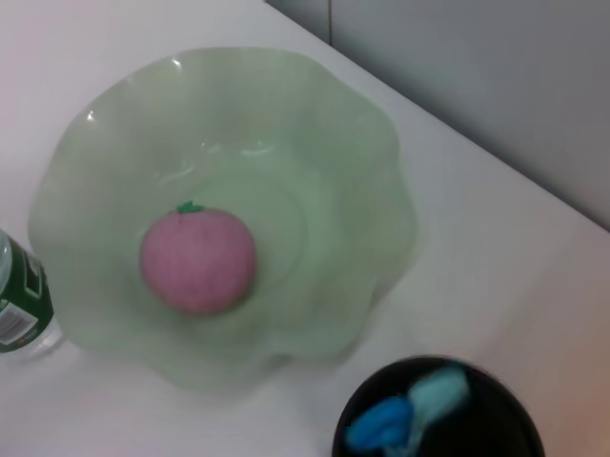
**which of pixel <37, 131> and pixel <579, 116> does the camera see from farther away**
pixel <37, 131>

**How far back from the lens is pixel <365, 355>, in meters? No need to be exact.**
0.34

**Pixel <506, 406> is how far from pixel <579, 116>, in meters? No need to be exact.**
0.19

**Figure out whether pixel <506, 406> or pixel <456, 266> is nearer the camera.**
pixel <506, 406>

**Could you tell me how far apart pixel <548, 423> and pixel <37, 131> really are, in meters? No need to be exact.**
0.39

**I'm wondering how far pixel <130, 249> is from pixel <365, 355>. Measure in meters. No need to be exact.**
0.16

